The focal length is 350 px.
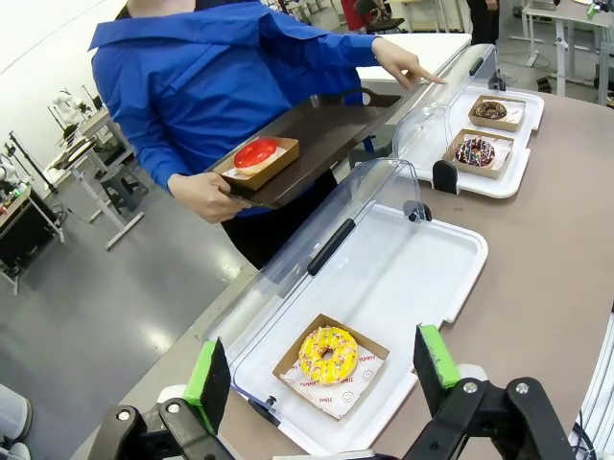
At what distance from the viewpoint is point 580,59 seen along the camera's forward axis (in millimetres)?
2393

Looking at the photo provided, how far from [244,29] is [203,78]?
0.473 ft

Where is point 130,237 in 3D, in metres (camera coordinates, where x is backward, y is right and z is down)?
(-2.864, -1.585, 0.022)

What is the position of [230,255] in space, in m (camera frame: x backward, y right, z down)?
(-2.242, -0.499, 0.135)

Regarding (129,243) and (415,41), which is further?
(129,243)

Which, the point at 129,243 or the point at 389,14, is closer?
the point at 129,243

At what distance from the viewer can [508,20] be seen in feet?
11.40

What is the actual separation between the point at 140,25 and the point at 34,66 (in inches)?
200.82

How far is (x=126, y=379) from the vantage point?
1.80 meters

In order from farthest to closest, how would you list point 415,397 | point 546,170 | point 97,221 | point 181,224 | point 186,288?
point 97,221
point 181,224
point 186,288
point 546,170
point 415,397

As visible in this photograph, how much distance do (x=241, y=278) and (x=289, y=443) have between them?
1.63 m

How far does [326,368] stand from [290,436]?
118mm

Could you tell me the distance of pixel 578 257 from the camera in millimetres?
482

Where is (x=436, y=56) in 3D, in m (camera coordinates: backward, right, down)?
(-1.202, 0.519, -0.719)

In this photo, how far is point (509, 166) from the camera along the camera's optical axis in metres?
0.67

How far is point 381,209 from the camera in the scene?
2.288 ft

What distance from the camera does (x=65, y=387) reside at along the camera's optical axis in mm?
1875

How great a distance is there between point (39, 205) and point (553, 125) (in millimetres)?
4750

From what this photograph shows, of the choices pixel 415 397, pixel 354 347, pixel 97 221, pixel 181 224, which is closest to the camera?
pixel 415 397

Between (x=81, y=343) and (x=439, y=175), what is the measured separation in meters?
2.63

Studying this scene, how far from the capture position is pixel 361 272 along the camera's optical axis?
2.078ft

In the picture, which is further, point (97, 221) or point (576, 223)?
point (97, 221)

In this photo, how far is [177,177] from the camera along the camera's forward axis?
0.63 m
